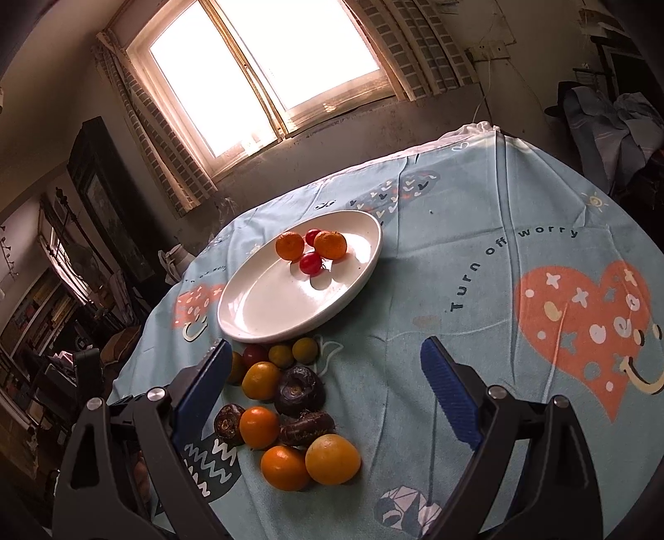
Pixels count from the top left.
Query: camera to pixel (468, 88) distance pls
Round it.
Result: It's about 0.74 meters away.
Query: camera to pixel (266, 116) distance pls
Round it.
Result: It's about 0.97 meters away.
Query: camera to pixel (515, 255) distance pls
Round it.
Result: It's about 0.20 meters away.
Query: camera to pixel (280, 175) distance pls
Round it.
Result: It's about 1.18 meters away.
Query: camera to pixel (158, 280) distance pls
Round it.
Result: It's about 1.52 meters away.
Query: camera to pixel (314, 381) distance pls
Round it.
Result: It's about 0.20 meters away.
